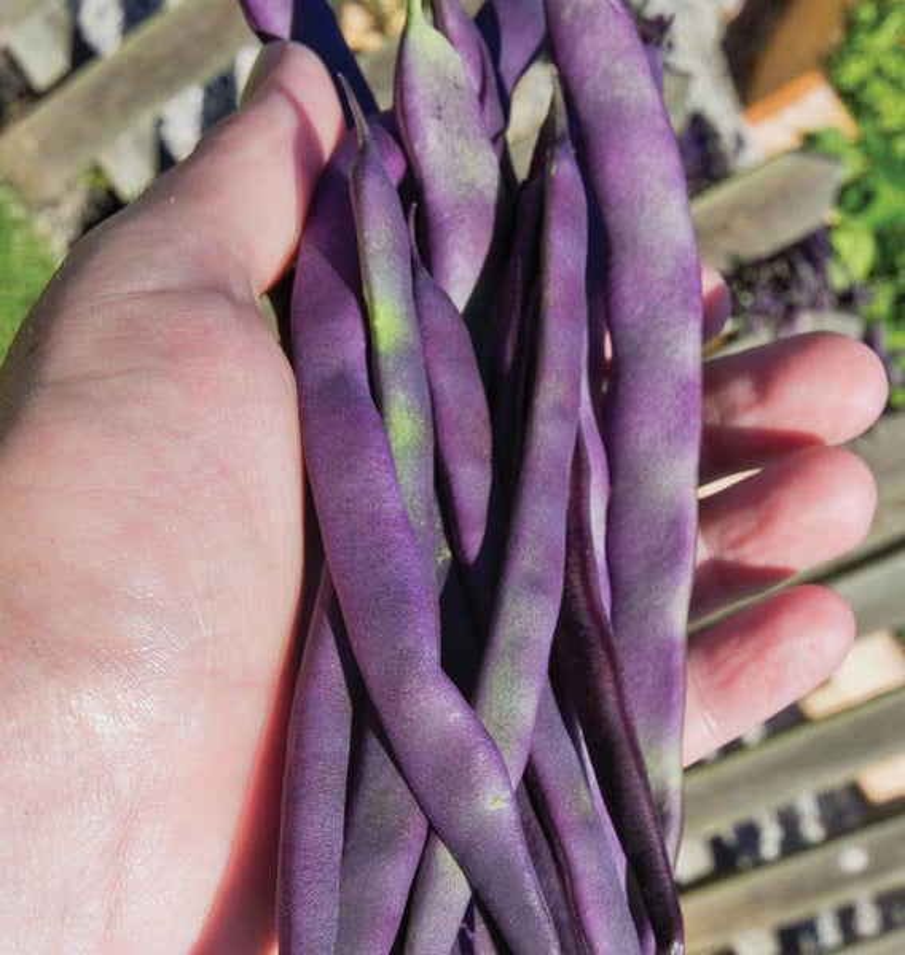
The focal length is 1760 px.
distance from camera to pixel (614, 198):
358 mm
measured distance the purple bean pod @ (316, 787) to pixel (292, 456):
65 mm
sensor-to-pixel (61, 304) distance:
330 mm
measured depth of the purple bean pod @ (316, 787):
313 mm
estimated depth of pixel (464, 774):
303 mm
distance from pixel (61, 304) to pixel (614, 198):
112 mm
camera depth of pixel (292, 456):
340 mm
